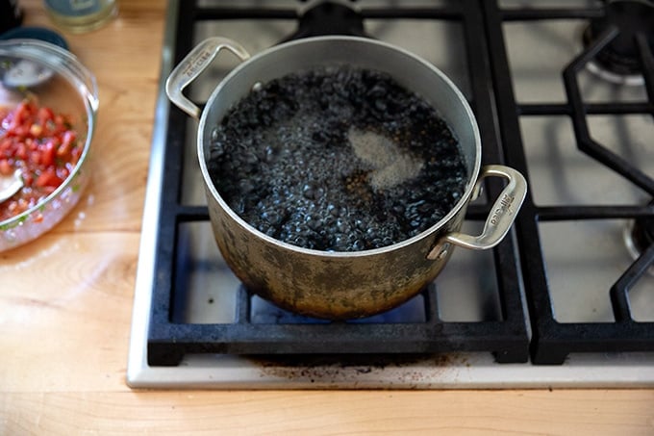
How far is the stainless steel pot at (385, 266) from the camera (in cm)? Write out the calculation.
Endpoints: (201, 176), (525, 178)
Physical span ≈ 27.0 cm
Span in pixels = √((525 − 201)² + (178 − 176)²) = 324 px
Focal length ≈ 750 px
Distance = focal length × physical span / span in pixels = 750 × 27.0 / 324 = 62.5 cm
